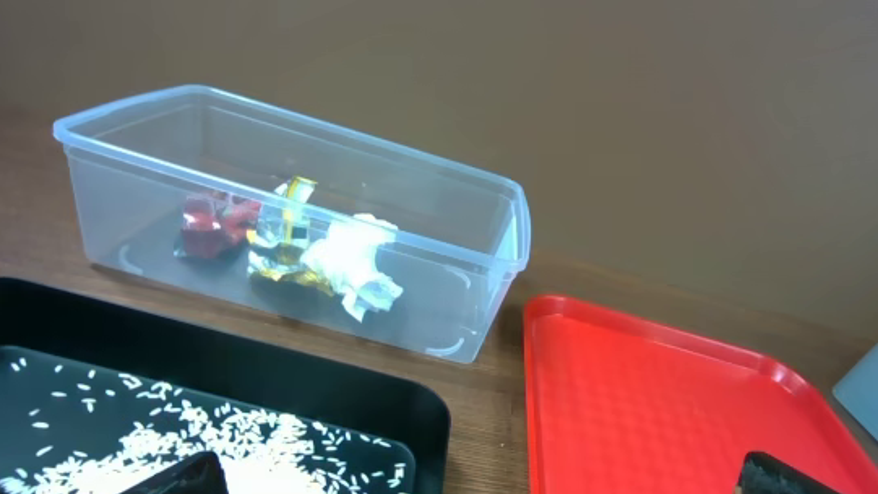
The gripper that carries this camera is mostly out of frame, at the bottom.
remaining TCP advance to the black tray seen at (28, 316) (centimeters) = 18
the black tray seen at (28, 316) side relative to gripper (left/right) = left
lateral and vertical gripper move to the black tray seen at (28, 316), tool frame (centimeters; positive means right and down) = [-25, 7]
